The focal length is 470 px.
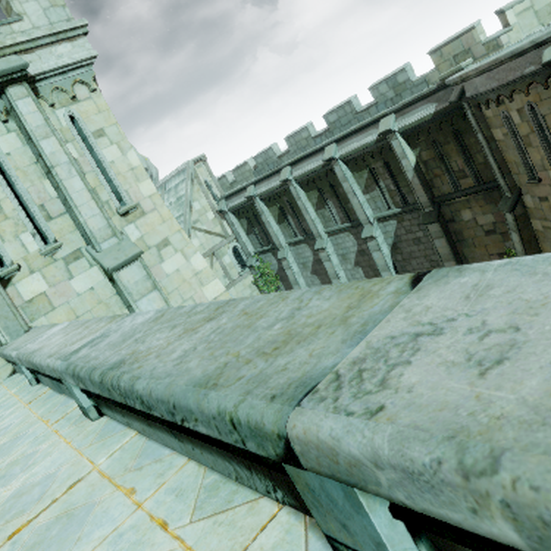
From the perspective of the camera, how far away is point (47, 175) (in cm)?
938

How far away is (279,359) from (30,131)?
375 inches

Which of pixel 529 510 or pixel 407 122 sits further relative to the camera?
pixel 407 122

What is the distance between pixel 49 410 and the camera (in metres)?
4.80

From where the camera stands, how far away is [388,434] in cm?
102

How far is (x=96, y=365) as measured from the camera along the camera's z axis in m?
2.96

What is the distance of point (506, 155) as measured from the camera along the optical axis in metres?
17.1

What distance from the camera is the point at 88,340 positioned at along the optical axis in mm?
4015

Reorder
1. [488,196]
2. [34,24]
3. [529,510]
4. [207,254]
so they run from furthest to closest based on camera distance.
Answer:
1. [207,254]
2. [488,196]
3. [34,24]
4. [529,510]

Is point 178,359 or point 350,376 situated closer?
point 350,376

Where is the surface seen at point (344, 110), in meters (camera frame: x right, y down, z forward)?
(3.80, -9.36, 26.75)

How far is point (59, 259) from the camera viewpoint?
372 inches

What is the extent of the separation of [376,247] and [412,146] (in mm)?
5585

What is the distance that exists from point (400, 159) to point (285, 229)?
10.2m

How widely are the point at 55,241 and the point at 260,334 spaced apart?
8.80m

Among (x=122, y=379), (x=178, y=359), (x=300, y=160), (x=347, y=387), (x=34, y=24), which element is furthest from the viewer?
(x=300, y=160)

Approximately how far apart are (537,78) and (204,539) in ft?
52.7

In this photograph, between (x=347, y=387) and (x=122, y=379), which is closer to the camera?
(x=347, y=387)

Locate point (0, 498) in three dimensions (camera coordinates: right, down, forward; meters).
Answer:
(-1.98, 1.60, 3.25)

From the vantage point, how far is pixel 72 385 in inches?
148

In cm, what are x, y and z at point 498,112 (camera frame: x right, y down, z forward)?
(723, -539, 1608)

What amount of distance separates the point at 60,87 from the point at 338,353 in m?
10.6

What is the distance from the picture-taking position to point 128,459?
2888 millimetres
